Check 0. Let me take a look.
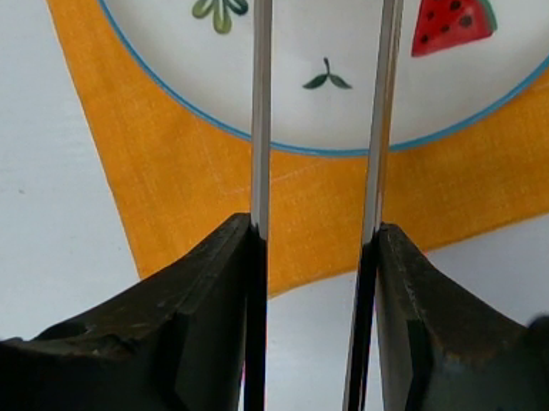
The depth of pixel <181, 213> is 24.3 centimeters.
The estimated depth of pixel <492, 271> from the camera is 23.0 centimeters.
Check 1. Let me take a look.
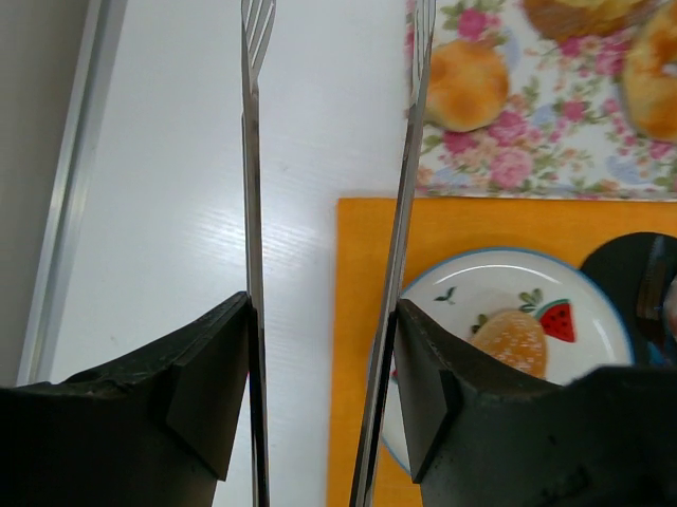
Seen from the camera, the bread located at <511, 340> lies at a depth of 29.0 centimeters.
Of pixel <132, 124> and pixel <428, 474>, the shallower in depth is pixel <428, 474>.
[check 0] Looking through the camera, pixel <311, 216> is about 23.3 centimeters away.
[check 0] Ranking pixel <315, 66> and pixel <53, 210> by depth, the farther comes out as pixel <53, 210>.
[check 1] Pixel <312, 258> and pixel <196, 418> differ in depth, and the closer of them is pixel <196, 418>.
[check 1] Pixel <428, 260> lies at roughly 32.9 centimeters from the camera.
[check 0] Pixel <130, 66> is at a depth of 23.6 centimeters.
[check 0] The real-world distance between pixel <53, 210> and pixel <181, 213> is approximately 6.2 centimeters.
